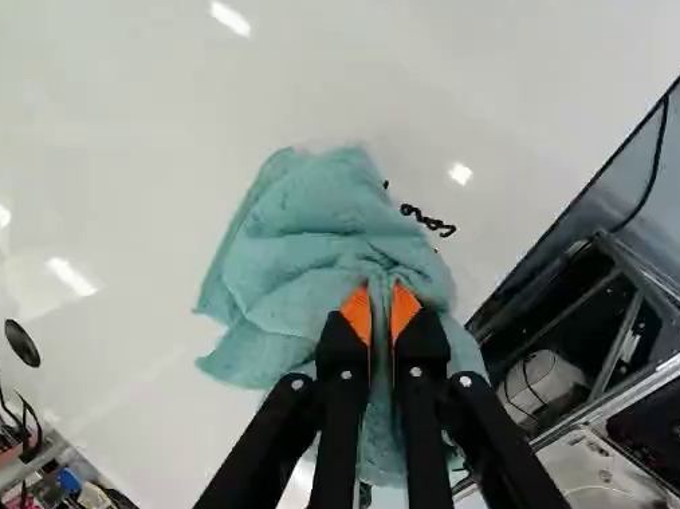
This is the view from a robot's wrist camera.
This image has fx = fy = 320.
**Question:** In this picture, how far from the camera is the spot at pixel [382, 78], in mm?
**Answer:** Roughly 185 millimeters.

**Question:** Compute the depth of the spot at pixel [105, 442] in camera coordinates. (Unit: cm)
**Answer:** Roughly 57.6 centimeters.

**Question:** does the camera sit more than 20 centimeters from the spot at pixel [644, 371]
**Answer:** Yes.

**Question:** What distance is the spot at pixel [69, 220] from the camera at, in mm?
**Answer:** Roughly 382 millimeters.

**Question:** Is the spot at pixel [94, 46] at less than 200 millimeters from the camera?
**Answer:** No.

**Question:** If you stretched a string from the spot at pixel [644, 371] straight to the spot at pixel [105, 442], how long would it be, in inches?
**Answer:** Roughly 32.0 inches.

